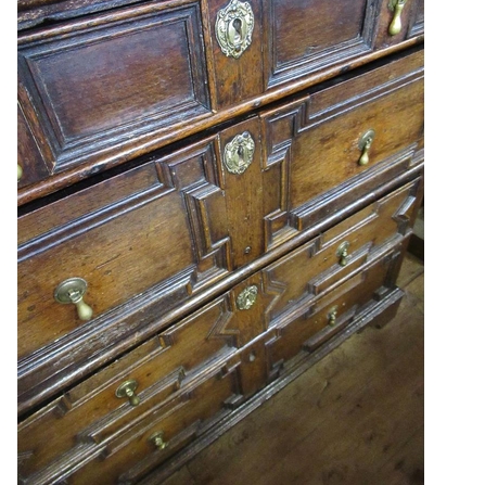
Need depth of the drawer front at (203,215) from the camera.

84.6 cm

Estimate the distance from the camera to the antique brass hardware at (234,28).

71.3 cm

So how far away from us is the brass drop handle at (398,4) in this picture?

82.7 cm

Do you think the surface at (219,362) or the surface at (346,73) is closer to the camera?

the surface at (346,73)

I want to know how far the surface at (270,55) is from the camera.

76.2 cm

